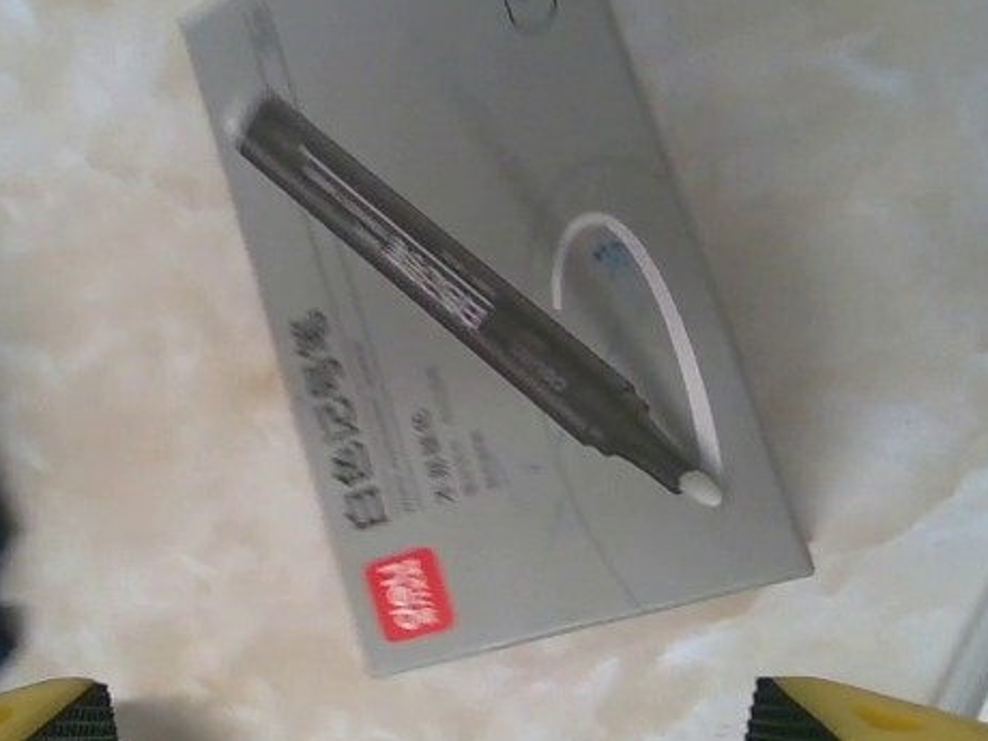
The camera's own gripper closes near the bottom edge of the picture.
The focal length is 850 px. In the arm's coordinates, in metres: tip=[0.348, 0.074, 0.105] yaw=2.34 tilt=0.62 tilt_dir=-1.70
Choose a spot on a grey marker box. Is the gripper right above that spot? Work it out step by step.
Grey marker box: pixel (454, 50)
Where the gripper would land: (575, 606)
Error right in the picture ≈ -0.023 m
Error up in the picture ≈ 0.106 m
Picture right, in the arm's axes = (cos(yaw), sin(yaw)) = (cos(2.34), sin(2.34)) = (-0.696, 0.718)
Picture up, in the arm's axes = (-sin(yaw), cos(yaw)) = (-0.718, -0.696)
Move = error right × picture right + error up × picture up = -0.023 × (-0.696, 0.718) + 0.106 × (-0.718, -0.696) = (-0.060, -0.090) m
New position = tip + move = (0.348, 0.074) + (-0.060, -0.090) = (0.288, -0.016) m
Distance to move = √((-0.060)² + (-0.090)²) = 0.108 m
Lined up (within 0.02 m)? 0.108 ≥ 0.02, so no
